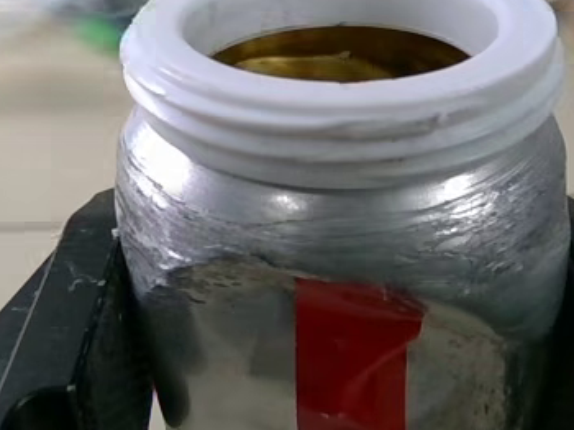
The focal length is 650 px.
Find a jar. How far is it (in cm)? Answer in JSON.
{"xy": [343, 242], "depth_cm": 5.6}
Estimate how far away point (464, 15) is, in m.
0.069
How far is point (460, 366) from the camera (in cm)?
6.1
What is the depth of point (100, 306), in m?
0.064
